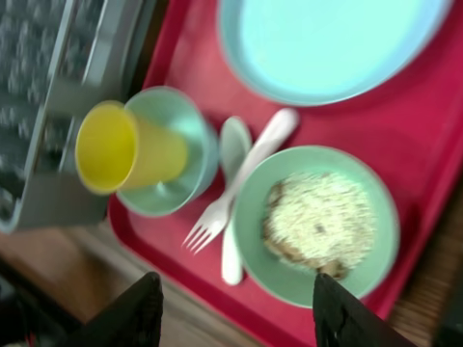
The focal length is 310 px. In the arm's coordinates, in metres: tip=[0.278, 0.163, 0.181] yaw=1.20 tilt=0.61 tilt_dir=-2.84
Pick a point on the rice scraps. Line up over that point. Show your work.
Rice scraps: pixel (323, 222)
Spot straight below the gripper: (324, 222)
Error right in the picture ≈ -0.001 m
Error up in the picture ≈ 0.000 m
Picture right, in the arm's axes = (cos(yaw), sin(yaw)) = (cos(1.20), sin(1.20)) = (0.362, 0.932)
Picture up, in the arm's axes = (-sin(yaw), cos(yaw)) = (-0.932, 0.362)
Move = error right * picture right + error up * picture up = -0.001 * (0.362, 0.932) + 0.000 * (-0.932, 0.362) = (0.000, -0.001) m
New position = tip + move = (0.278, 0.163) + (0.000, -0.001) = (0.278, 0.162) m
Distance to move = sqrt(0.000^2 + (-0.001)^2) = 0.001 m
Lined up already (within 0.02 m)? 0.001 < 0.02, so yes
